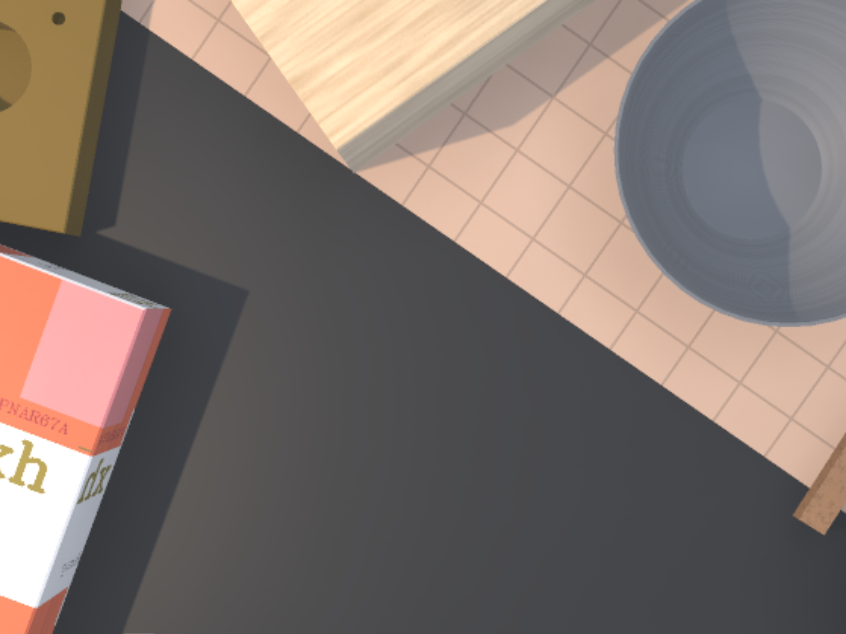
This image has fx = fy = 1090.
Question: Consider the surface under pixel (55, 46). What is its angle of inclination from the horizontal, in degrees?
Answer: 0

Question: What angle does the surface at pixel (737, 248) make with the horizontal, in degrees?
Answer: 45

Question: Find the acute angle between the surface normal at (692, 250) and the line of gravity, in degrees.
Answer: 50

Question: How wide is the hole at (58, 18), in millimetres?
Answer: 4

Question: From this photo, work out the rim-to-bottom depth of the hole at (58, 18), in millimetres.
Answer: 5

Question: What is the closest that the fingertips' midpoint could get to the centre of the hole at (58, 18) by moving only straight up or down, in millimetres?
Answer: 196

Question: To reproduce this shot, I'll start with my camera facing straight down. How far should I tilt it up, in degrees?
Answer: 2

